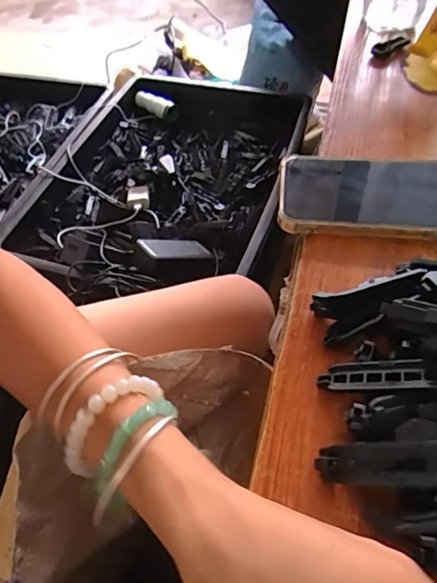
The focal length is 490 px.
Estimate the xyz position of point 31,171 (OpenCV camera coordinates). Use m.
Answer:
(-0.380, -0.244, 0.946)

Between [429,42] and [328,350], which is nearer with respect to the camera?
[328,350]

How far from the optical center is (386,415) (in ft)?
0.852

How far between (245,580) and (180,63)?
1.341 m

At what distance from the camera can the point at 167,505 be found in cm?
18.5

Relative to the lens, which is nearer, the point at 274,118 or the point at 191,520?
the point at 191,520

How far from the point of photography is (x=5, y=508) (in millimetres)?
288

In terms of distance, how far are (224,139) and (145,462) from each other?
906 millimetres

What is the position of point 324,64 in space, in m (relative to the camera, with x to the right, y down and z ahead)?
(0.216, -0.476, 1.043)

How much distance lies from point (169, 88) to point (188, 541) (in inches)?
41.98

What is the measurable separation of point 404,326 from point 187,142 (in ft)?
2.653

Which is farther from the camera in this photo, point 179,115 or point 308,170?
point 179,115

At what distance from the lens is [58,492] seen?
0.350m

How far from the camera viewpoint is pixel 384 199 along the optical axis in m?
0.376

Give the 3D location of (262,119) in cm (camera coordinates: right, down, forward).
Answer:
(8.8, -36.0, 103.0)

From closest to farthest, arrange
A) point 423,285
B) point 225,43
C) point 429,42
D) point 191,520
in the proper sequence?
1. point 191,520
2. point 423,285
3. point 429,42
4. point 225,43

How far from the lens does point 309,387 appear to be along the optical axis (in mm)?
294

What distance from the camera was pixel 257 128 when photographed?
41.07 inches

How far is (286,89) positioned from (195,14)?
1231 mm

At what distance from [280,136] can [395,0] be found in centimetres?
47.4

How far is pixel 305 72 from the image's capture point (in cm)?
109.1

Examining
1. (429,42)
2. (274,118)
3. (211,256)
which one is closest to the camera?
(429,42)

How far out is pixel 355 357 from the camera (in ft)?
0.965
